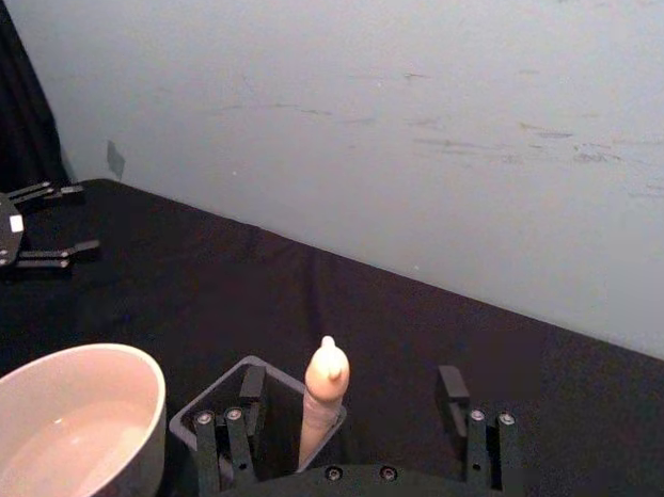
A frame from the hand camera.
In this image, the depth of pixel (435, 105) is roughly 38 cm.
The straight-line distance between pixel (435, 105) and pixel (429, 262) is 17 cm.
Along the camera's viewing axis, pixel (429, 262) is 47 cm out.
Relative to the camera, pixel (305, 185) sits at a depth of 53 cm.
